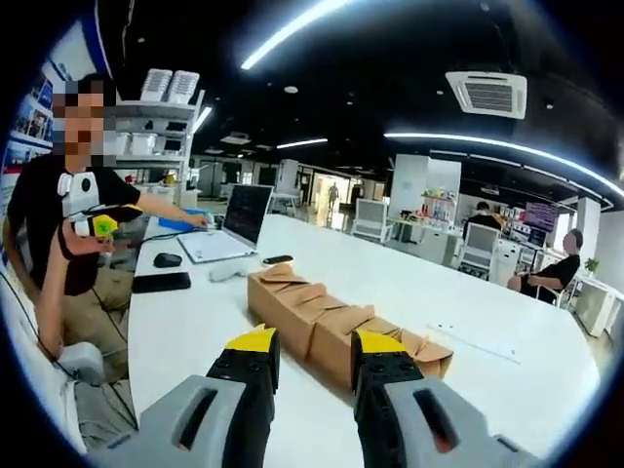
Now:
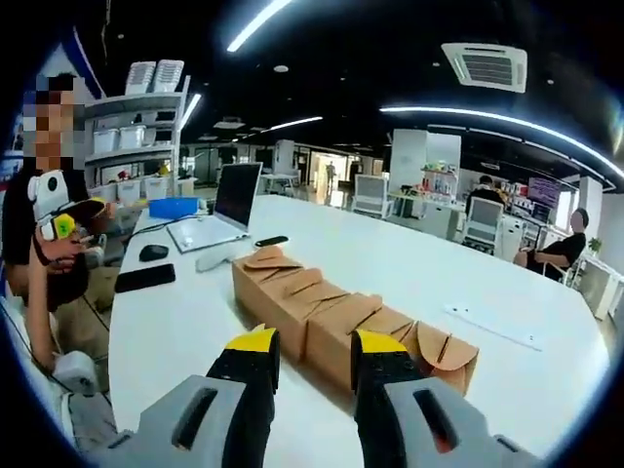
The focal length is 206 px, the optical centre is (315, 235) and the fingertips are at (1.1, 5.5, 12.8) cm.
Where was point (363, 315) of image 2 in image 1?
[359, 321]
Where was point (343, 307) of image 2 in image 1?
[343, 315]
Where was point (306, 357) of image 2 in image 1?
[310, 356]
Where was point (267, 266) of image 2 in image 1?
[280, 280]
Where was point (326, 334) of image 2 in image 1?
[331, 335]
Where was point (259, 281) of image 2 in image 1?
[274, 292]
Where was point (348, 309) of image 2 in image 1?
[347, 317]
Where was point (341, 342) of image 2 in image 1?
[344, 342]
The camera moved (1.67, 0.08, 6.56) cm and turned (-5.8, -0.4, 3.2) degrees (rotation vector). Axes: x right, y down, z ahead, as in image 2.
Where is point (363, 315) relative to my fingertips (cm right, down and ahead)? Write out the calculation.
In image 1: (359, 321)
Lens distortion: too large to triangulate
Depth ~ 22.1 cm
Right of the camera ~ 5.6 cm
Down from the camera ~ 9.3 cm
Offset = (right, down, depth) - fingertips = (5.6, 9.3, 22.1) - (1.1, 5.5, 12.8) = (4.5, 3.8, 9.3) cm
Would closing now pinch that exact spot? no
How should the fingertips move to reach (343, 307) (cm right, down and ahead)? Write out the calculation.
In image 1: (343, 315)
Lens distortion: too large to triangulate
Depth ~ 23.2 cm
Right of the camera ~ 3.3 cm
Down from the camera ~ 8.6 cm
Offset = (right, down, depth) - fingertips = (3.3, 8.6, 23.2) - (1.1, 5.5, 12.8) = (2.2, 3.1, 10.4) cm
Would closing now pinch that exact spot? no
